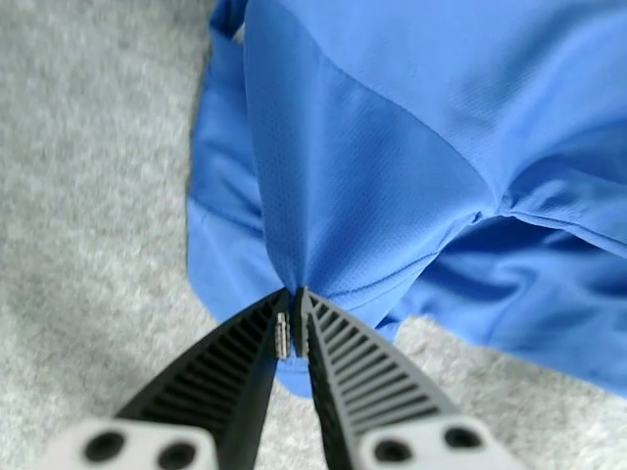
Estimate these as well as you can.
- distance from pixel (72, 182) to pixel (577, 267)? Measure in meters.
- 0.25m
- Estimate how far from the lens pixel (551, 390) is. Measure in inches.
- 10in
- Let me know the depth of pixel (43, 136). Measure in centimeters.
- 21cm
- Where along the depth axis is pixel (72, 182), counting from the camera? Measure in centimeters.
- 21cm
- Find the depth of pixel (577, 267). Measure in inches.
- 9in
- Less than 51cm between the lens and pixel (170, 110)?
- Yes
